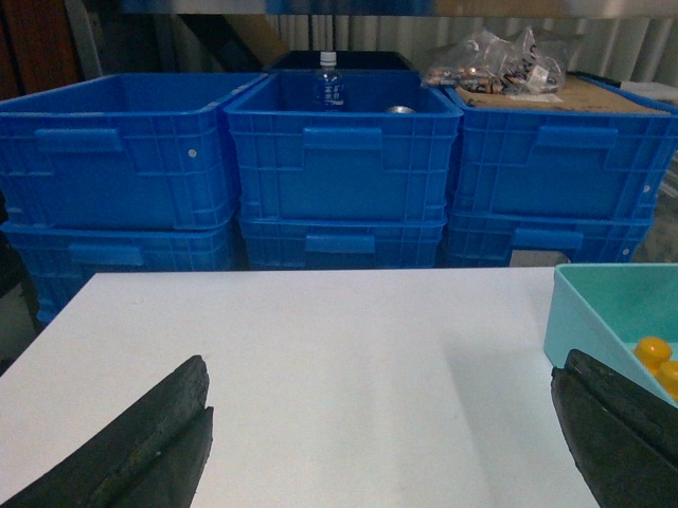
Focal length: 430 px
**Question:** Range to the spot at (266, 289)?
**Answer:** about 0.571 meters

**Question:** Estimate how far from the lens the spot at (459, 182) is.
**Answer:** about 0.647 meters

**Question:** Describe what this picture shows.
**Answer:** Two dark gripper fingers reach over a mostly bare white tabletop, with a pale teal bin holding orange-yellow objects at the right and stacked blue crates behind.

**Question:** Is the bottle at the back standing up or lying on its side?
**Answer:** The bottle is standing upright with its white cap on.

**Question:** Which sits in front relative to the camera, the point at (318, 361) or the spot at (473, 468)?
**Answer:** the spot at (473, 468)

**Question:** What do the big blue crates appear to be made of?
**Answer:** Plastic

